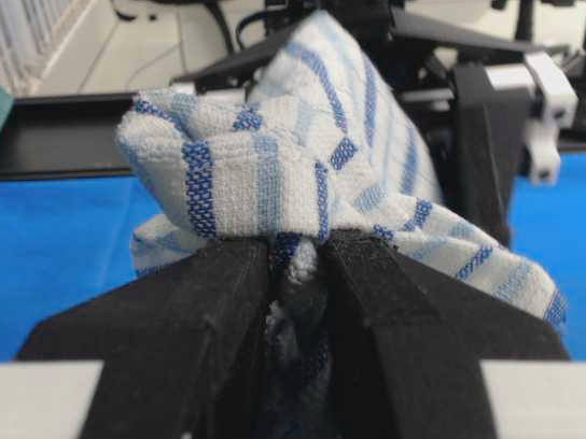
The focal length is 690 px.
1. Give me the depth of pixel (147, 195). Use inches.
26.7
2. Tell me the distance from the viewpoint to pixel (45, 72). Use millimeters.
2320
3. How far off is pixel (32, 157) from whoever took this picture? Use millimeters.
762
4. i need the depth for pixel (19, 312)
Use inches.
21.7
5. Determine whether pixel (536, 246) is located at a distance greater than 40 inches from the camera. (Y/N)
N
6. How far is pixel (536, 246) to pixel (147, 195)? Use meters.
0.368
